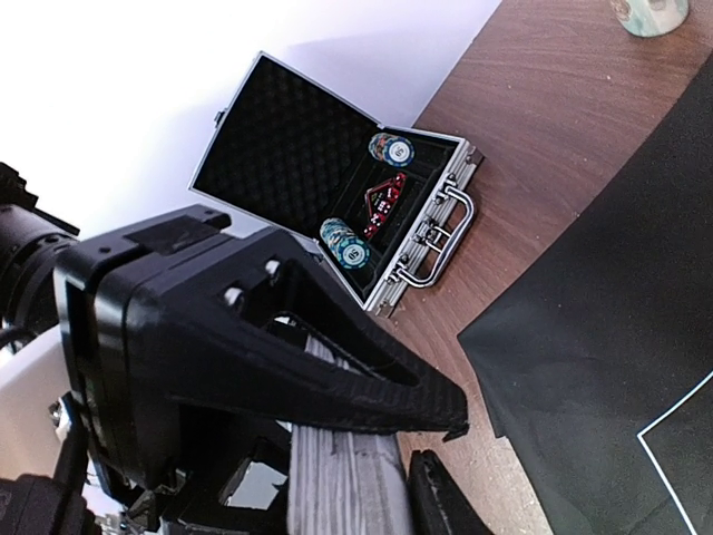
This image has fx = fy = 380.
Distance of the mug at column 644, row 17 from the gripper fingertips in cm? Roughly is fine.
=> 38 centimetres
